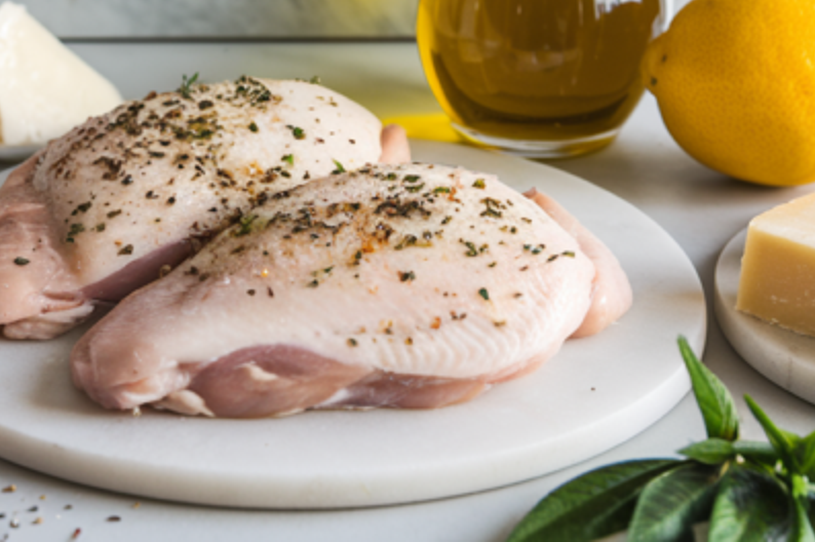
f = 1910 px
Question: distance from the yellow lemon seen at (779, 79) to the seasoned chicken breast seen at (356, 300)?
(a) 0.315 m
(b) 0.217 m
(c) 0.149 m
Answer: b

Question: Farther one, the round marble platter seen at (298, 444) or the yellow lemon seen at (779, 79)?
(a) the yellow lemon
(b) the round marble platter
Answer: a

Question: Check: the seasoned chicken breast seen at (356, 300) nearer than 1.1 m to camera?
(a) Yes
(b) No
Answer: a

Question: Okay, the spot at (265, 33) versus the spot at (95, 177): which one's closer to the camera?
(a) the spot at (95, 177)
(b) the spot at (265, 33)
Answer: a

